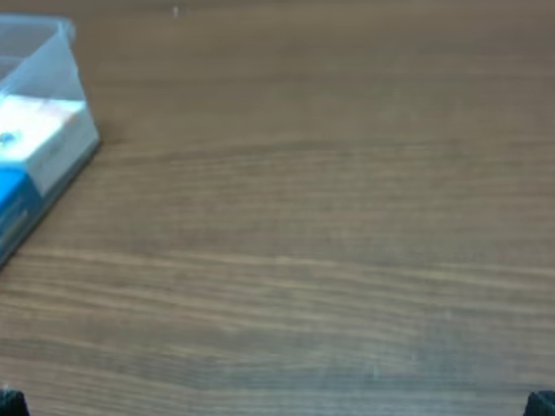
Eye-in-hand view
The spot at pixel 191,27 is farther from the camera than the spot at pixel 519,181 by 22 cm.
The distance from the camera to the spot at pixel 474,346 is 27 cm.
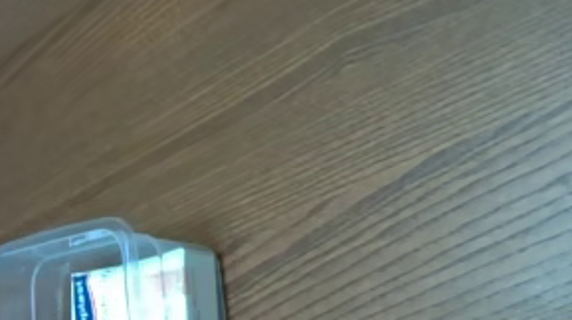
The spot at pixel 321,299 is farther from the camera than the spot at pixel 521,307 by 7 cm.
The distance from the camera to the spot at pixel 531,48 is 37 cm.
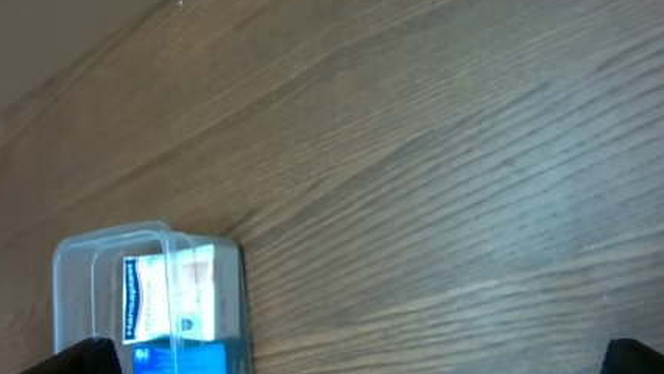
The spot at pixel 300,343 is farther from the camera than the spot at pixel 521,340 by 8 cm.
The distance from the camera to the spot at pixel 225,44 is 50 cm.
